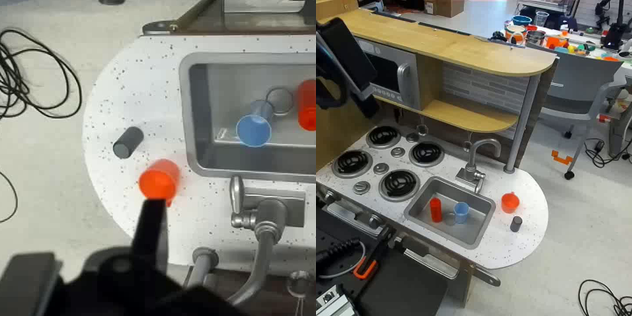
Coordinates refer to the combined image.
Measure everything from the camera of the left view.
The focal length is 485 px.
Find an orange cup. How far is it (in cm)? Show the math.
Location: (159, 179)
Opposite edges: (141, 173), (177, 186)
Span in pixels = sqrt((177 - 141)**2 + (186 - 173)**2) = 38 px
Real span ~ 5.4 cm
Distance = focal length * real span / span in pixels = 485 * 5.4 / 38 = 68.9 cm
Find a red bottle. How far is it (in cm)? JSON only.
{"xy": [311, 105], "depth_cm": 58.9}
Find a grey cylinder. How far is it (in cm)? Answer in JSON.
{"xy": [128, 141], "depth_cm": 67.9}
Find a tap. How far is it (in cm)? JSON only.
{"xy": [264, 239], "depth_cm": 62.9}
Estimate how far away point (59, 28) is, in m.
1.242
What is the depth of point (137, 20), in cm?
118.3
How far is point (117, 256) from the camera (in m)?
0.115
